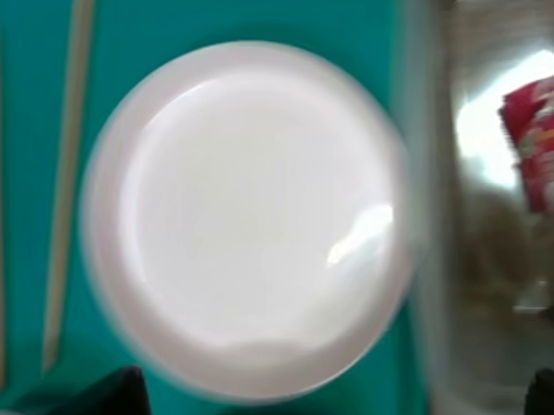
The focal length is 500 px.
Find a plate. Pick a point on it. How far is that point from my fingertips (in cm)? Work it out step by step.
Where the fingertips would meet: at (333, 394), depth ≈ 9.5 cm
Plate: at (248, 252), depth ≈ 27.1 cm
Ahead = object depth − fingertip depth = 27.1 − 9.5 = 17.6 cm
Right of the fingertips ≈ -4.6 cm
Down from the fingertips ≈ -1.2 cm
Total distance = √(ahead² + right² + down²) = √(17.6² + (-4.6)² + (-1.2)²) = 18.2 cm
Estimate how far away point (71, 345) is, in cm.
31.2
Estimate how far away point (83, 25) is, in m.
0.30
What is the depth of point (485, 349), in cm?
24.4
